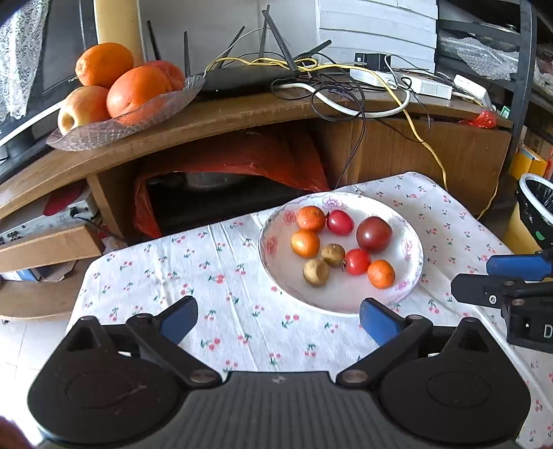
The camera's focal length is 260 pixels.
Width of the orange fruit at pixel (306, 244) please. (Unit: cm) Approximately 3.3 centimeters.
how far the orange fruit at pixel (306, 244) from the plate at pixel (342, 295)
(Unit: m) Around 0.068 meters.
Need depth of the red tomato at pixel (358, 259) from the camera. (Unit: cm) Estimated at 25.4 centimeters.
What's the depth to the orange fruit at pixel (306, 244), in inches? It's 10.9 inches away.
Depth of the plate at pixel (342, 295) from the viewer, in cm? Roughly 24.9 centimeters from the viewpoint.
